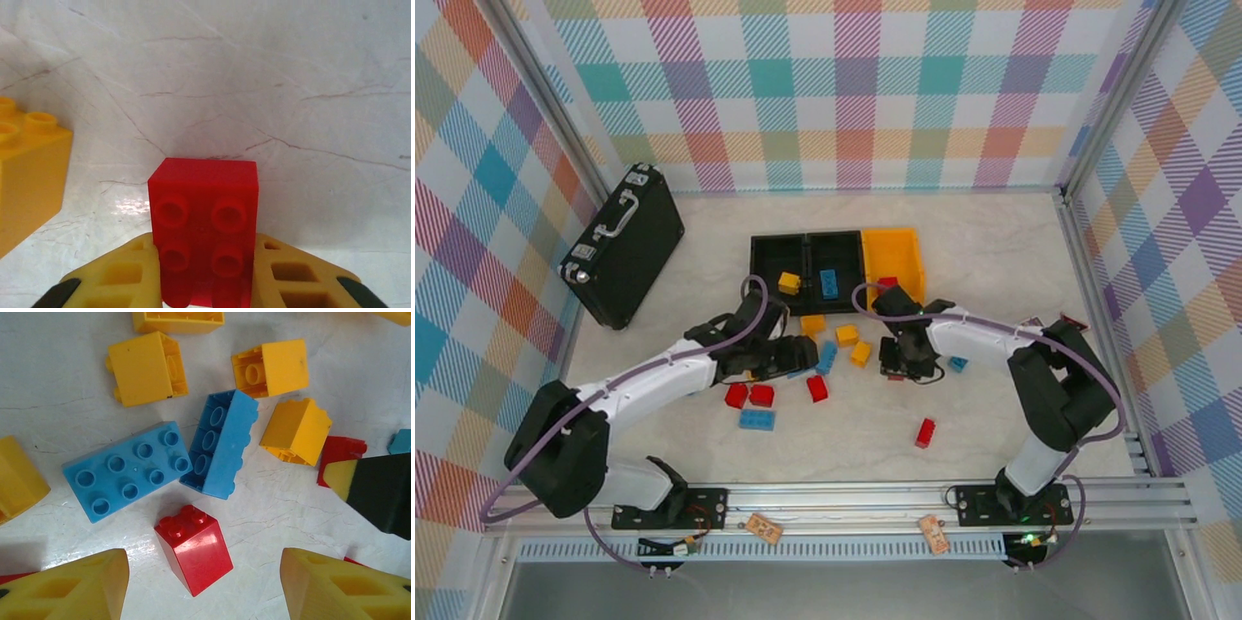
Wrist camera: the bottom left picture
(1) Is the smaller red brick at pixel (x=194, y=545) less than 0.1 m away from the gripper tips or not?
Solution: Yes.
